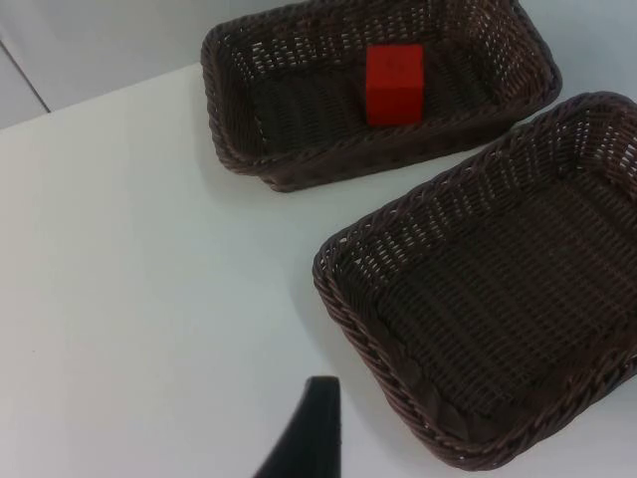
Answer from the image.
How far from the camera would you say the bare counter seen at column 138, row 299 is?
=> About 521 millimetres
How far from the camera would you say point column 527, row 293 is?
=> About 470 millimetres
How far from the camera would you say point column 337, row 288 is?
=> About 430 millimetres
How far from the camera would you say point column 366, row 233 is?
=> About 457 millimetres
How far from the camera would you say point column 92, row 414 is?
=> About 471 millimetres
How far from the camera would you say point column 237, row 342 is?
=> About 489 millimetres
